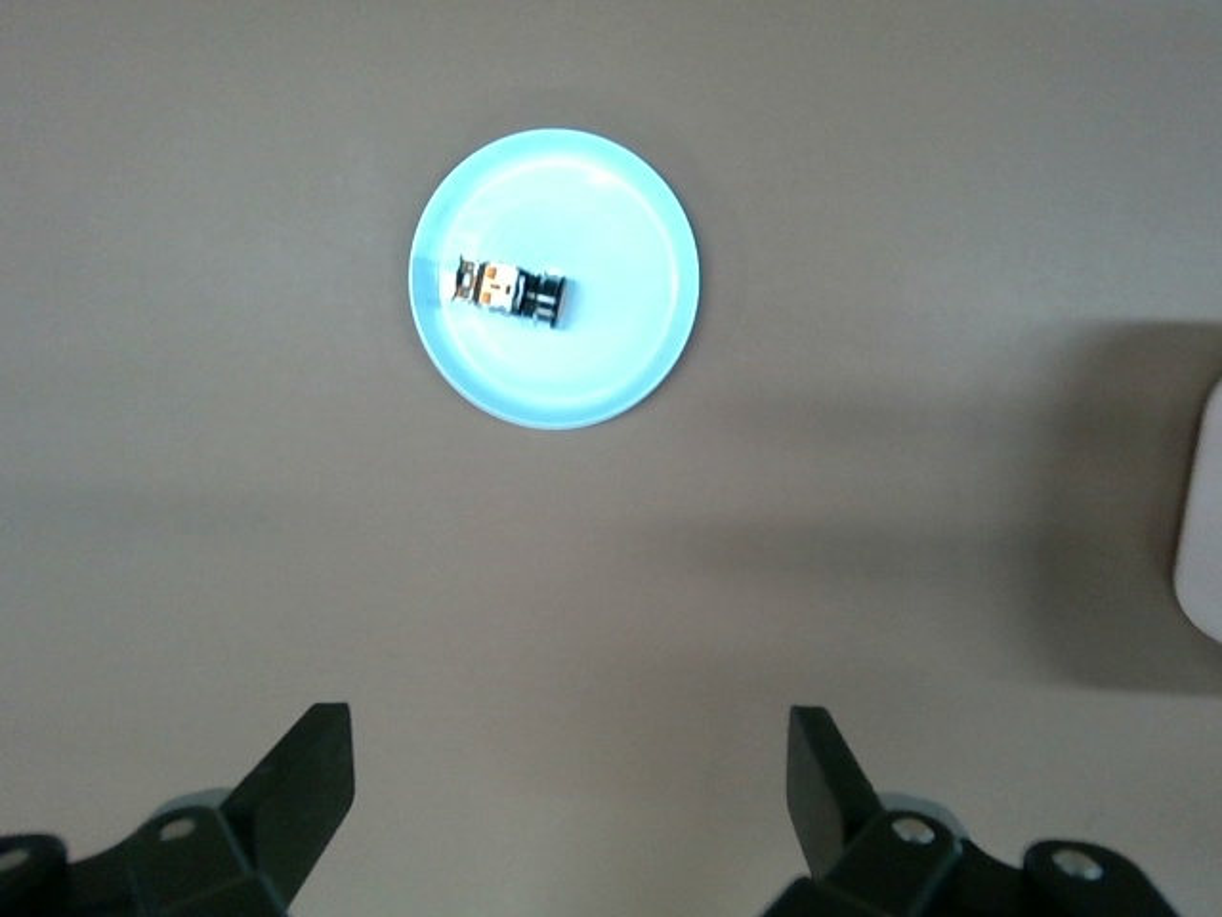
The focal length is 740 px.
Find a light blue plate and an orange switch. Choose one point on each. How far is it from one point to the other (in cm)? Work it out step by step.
Light blue plate: at (585, 363), depth ≈ 48.9 cm
Orange switch: at (505, 293), depth ≈ 45.2 cm
Offset across the image ≈ 6.1 cm
Depth offset = 48.9 - 45.2 = 3.7 cm
Straight-line distance = sqrt(offset across the image^2 + depth offset^2) = sqrt(6.1^2 + 3.7^2) = 7.1 cm
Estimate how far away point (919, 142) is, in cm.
46.5
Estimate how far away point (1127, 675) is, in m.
0.521
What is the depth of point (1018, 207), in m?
0.470
